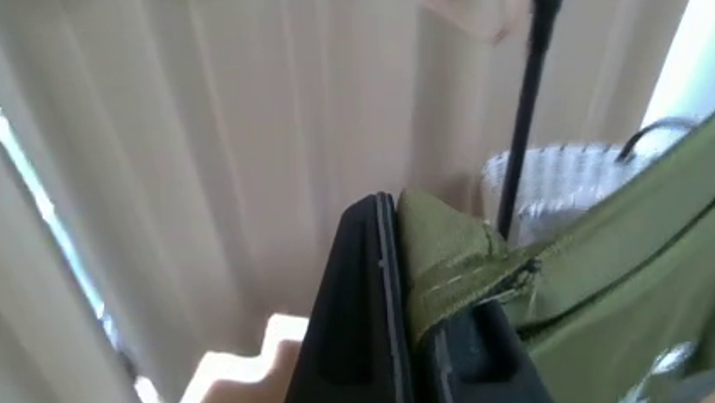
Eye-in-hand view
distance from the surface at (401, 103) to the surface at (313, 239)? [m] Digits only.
0.295
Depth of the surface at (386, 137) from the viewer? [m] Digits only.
1.001
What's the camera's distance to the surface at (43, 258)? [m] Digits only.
0.777
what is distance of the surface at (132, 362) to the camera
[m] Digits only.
0.970
